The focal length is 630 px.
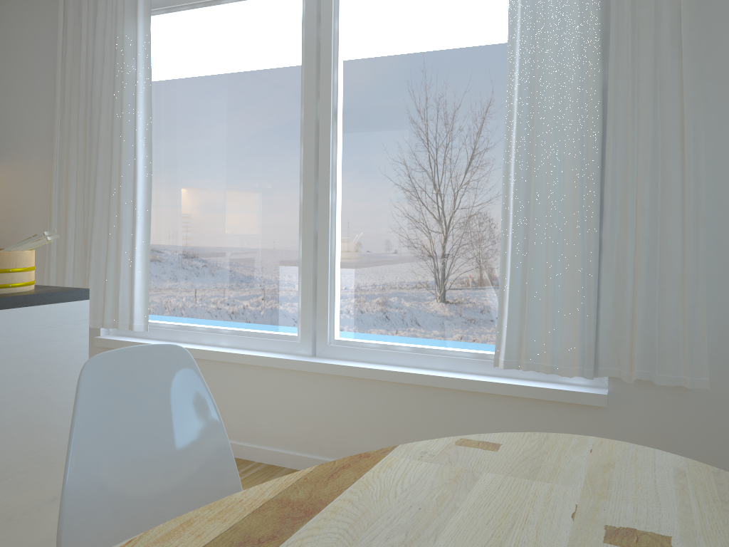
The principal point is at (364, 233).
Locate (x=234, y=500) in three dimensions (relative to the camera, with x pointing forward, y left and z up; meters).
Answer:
(1.03, 0.21, -0.44)

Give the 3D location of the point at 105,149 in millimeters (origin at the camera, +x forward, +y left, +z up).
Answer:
(3491, 1434, 468)

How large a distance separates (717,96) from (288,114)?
1917 millimetres

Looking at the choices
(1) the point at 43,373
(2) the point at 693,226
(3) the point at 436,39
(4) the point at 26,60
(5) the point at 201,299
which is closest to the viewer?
(1) the point at 43,373

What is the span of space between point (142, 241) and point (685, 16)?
2.77 meters

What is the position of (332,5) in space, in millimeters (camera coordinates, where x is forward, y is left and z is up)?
(3079, 158, 1116)

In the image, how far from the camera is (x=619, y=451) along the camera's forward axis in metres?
1.29

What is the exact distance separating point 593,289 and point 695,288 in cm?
35

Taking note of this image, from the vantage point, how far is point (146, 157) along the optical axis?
3.44 m

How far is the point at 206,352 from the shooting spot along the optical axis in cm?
325

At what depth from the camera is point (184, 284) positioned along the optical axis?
11.5ft

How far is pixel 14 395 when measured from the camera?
1996mm

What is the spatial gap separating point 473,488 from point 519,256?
158 centimetres

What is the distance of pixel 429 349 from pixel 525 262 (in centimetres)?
63

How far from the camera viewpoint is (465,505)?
3.36 feet

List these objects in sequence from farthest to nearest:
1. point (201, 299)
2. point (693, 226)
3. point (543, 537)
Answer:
point (201, 299) → point (693, 226) → point (543, 537)

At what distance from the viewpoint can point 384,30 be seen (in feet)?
9.84

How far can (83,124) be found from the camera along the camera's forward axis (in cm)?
359

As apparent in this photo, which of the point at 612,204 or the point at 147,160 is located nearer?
the point at 612,204

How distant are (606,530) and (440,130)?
84.6 inches

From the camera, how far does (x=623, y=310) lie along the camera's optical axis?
240 cm

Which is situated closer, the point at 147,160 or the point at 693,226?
the point at 693,226

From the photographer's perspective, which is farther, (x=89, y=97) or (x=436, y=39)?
(x=89, y=97)
